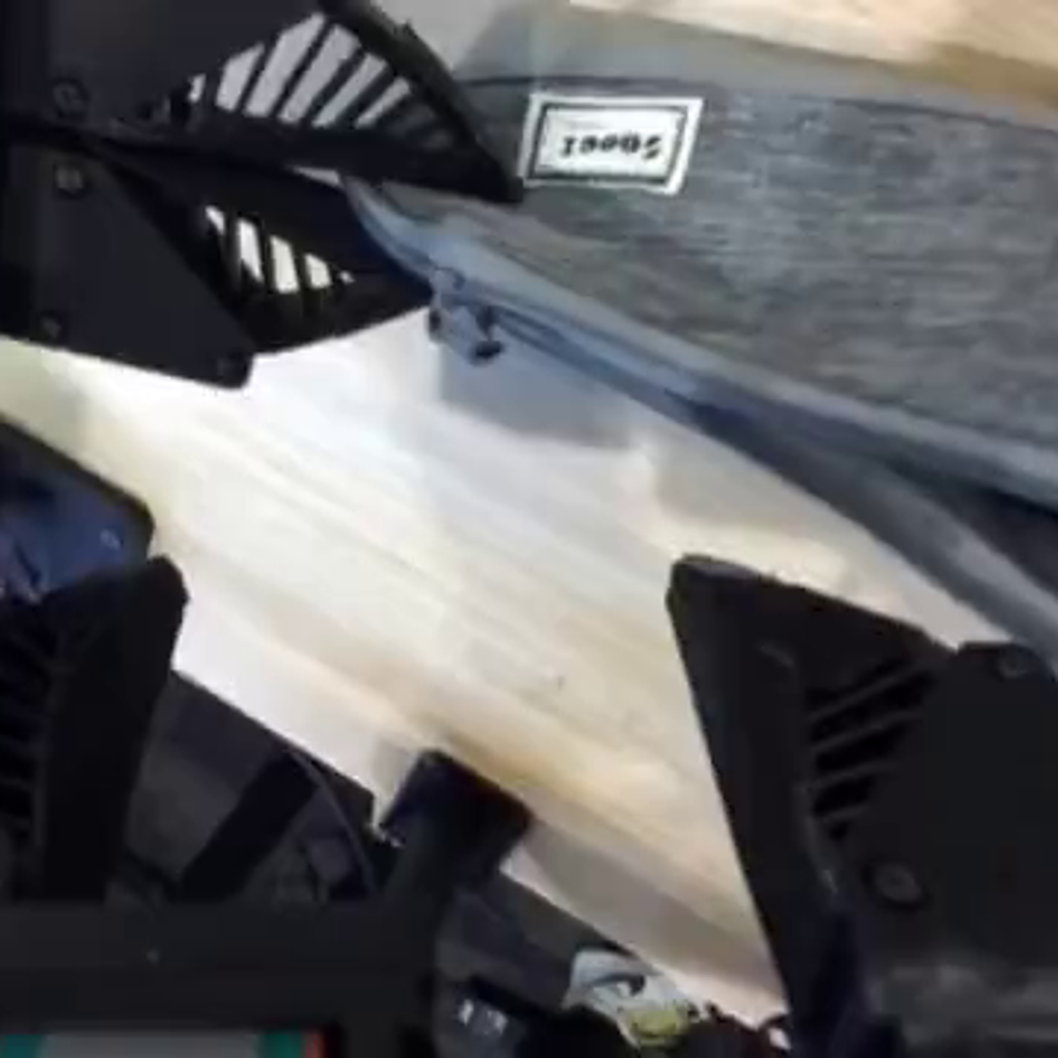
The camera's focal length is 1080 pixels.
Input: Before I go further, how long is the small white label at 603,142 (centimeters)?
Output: 3.6 cm
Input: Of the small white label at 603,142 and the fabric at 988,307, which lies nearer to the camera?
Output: the fabric
